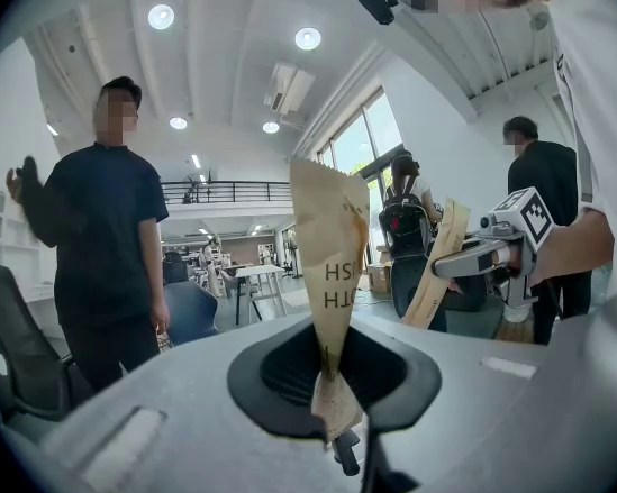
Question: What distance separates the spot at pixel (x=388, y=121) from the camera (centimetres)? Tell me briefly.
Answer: 293 cm from the camera.

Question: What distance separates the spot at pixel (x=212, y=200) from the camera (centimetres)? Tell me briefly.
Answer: 558 cm from the camera.

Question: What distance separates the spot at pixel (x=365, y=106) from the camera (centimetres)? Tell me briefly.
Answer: 332 cm from the camera.

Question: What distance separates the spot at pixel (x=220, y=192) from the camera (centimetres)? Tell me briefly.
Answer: 549 cm from the camera.

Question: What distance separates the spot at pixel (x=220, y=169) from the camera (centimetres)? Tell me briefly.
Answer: 559 cm from the camera.

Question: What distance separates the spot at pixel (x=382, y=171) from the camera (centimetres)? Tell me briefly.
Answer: 338 cm from the camera.

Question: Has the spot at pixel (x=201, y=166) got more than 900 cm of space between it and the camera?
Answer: no

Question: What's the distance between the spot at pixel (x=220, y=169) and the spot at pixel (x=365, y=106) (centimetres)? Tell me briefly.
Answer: approx 530 cm

